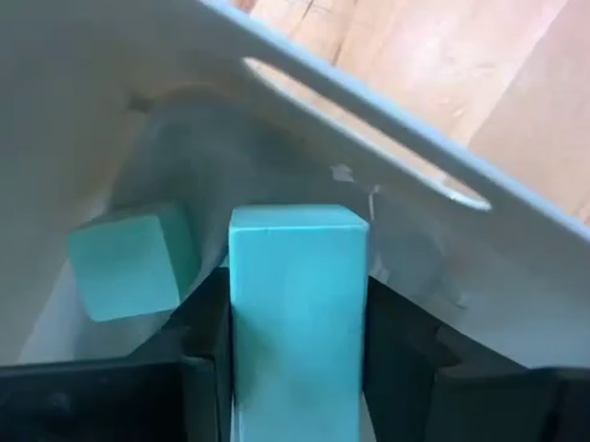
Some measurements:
**Give me the depth of the cyan cube at (128, 260). In mm, please. No need to be exact.**
114 mm

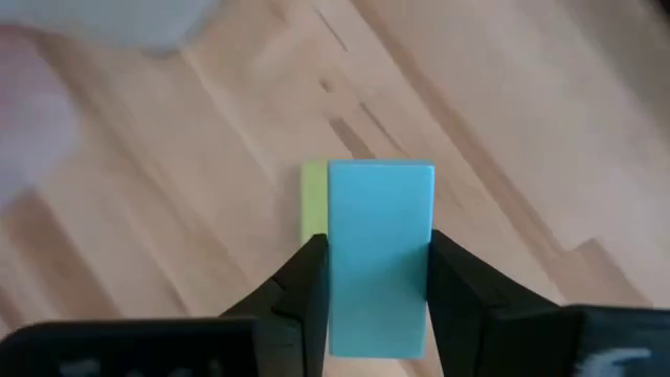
**Give me the depth of the surface at (210, 276). In mm, please. No need to be exact.**
202 mm

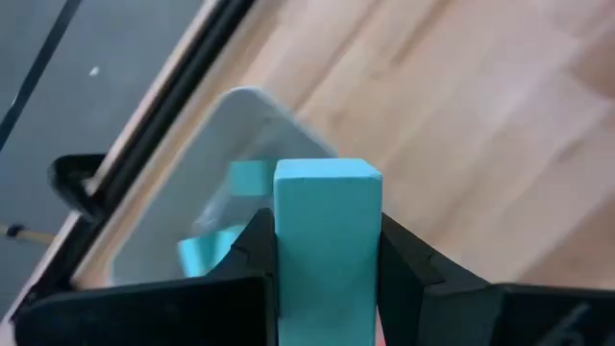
**Give me the depth of the cyan block at (326, 231). In mm, please. No need to be exact.**
87 mm

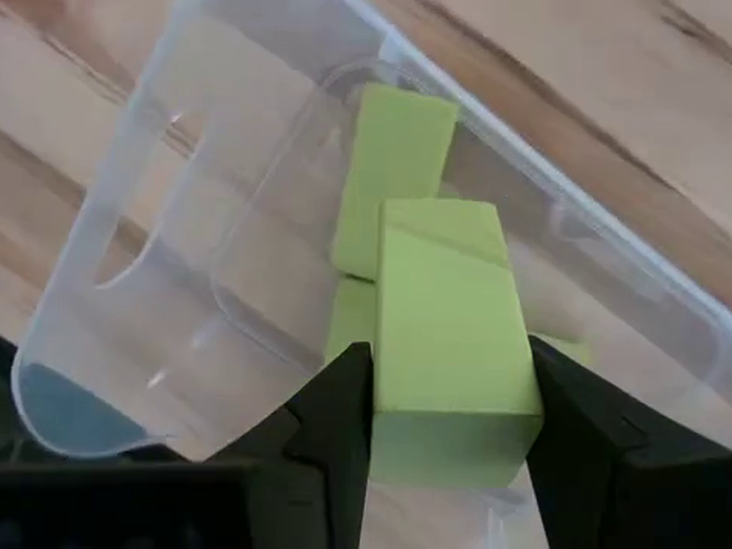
**Give me the depth of the green block at (450, 349). In mm, please. No need to be exact.**
91 mm

